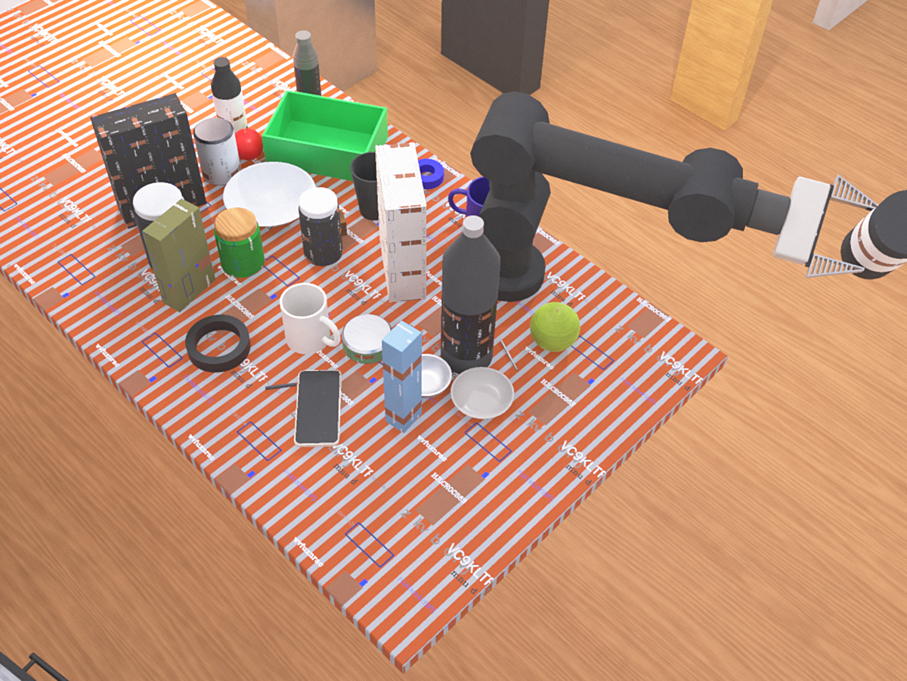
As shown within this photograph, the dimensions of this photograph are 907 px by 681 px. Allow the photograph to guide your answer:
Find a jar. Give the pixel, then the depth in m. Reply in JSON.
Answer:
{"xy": [320, 226], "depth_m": 1.824}

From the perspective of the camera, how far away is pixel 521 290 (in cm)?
184.4

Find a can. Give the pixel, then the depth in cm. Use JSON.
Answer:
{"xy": [216, 150], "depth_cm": 196.1}

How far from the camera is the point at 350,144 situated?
210.9 centimetres

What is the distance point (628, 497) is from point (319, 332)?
1172 millimetres

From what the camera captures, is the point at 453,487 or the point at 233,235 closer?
the point at 453,487

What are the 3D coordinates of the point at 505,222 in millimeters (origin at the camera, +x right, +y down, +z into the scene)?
(84, -191, 1729)

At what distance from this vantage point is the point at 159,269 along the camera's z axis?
1.77 meters

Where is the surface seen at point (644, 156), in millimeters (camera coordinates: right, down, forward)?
(290, -280, 1621)

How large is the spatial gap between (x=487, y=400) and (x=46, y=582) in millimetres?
1323

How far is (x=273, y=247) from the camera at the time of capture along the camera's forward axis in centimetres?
193.6

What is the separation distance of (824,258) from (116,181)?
118.6cm

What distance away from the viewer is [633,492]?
264.9 centimetres

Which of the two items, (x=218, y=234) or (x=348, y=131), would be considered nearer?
(x=218, y=234)

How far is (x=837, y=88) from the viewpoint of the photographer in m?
3.66

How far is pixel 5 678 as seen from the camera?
172.5 cm

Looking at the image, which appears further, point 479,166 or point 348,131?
point 348,131

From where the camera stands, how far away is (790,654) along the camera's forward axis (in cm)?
239.8

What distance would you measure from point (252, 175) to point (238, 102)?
15.5 centimetres
